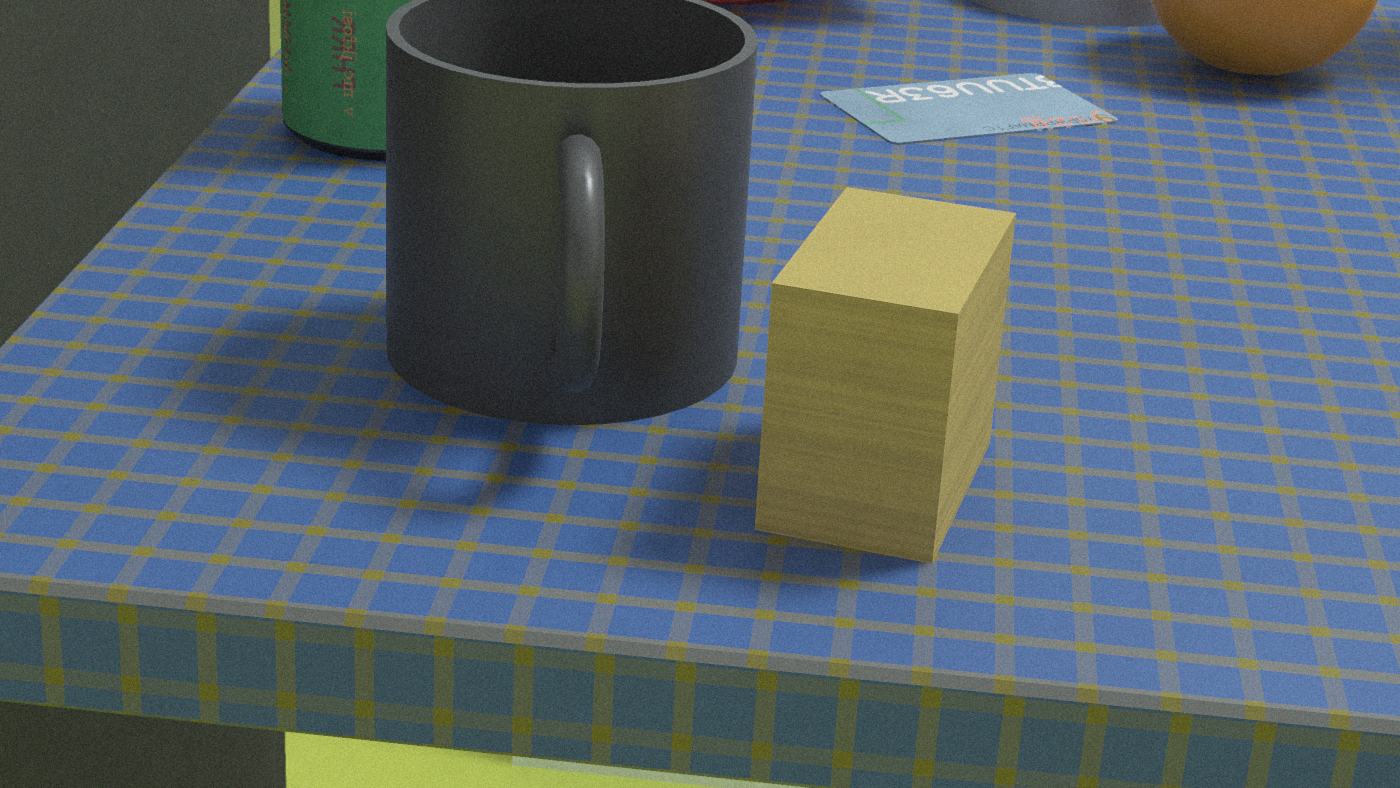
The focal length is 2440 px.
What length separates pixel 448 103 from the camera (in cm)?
55.4

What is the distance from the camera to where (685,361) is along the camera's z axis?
1.918 feet

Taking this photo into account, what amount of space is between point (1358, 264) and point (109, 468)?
0.362 m

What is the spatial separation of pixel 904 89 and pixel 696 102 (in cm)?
28.3

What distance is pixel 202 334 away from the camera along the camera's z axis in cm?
61.5

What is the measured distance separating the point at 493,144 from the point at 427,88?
0.83 inches

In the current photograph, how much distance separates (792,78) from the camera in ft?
2.742

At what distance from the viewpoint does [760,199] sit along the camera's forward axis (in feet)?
2.380

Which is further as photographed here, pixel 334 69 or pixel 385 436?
pixel 334 69

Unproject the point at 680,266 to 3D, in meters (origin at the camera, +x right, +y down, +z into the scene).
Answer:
(-0.005, -0.030, 0.572)

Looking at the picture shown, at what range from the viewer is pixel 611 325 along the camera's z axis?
1.868 feet

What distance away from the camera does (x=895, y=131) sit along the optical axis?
787 mm

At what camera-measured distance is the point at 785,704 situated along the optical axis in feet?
1.604

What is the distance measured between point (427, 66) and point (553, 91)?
3.2 centimetres

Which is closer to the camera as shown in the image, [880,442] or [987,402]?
[880,442]

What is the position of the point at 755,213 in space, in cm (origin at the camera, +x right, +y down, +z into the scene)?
(1.6, -5.3, 71.4)

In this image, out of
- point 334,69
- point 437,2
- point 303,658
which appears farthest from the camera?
point 334,69

